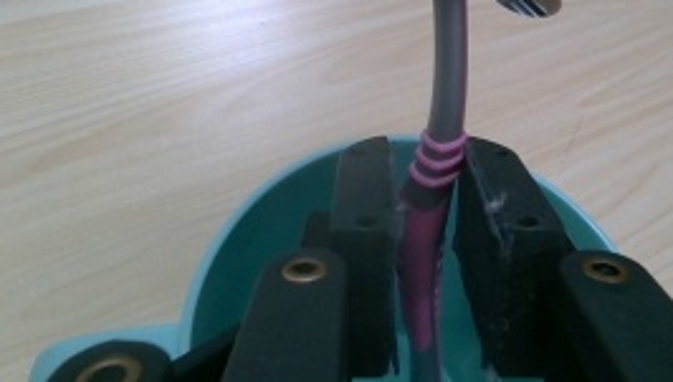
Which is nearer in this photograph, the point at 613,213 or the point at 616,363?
the point at 616,363

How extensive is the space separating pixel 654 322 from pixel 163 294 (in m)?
0.174

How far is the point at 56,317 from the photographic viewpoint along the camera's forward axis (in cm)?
19.6

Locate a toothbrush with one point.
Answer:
(449, 61)

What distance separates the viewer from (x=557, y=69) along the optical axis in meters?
0.297

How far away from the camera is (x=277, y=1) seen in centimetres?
30.3

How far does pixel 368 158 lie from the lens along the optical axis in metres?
0.098

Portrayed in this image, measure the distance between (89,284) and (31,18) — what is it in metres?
0.151

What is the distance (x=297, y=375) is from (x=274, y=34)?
25.4 cm

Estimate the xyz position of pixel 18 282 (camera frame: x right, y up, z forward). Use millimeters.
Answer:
(-110, -31, 201)

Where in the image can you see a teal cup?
(228, 251)

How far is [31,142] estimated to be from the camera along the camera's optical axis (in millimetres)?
234

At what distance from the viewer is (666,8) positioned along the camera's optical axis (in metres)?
0.346

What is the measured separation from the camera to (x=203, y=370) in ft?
0.230

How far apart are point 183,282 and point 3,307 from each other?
58 mm

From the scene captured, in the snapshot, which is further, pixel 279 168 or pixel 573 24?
pixel 573 24

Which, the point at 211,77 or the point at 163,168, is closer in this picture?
the point at 163,168

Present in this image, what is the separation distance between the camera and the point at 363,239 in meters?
0.078

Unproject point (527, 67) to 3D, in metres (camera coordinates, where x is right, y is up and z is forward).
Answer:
(0.107, 0.069, 0.296)
